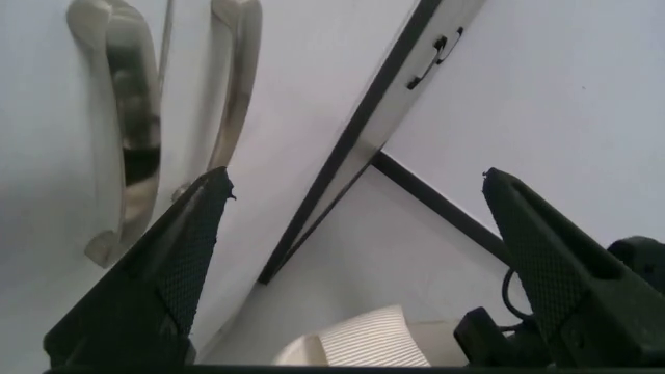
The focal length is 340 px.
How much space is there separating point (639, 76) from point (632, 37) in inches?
4.29

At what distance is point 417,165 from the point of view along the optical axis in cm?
133.9

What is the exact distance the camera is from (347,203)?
4.087 feet

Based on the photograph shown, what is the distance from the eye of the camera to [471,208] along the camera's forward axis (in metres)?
1.322

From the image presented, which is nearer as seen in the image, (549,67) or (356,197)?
(549,67)

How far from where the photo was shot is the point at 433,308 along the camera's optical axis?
110.3 centimetres

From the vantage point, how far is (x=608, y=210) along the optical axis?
110.7 cm

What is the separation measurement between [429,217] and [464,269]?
9.76 inches

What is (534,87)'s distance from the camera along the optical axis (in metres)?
1.041

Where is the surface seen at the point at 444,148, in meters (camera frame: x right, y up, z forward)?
(0.424, 0.157, 1.259)

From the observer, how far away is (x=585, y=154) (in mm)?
1065

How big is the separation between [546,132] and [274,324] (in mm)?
1017

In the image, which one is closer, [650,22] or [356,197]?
[650,22]

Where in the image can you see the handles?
(234,94)

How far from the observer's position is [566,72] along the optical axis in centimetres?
98.6

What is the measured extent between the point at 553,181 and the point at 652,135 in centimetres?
27.8

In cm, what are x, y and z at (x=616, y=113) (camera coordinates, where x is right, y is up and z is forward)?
(84.5, 22.5, 98.3)

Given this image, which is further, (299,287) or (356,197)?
(356,197)
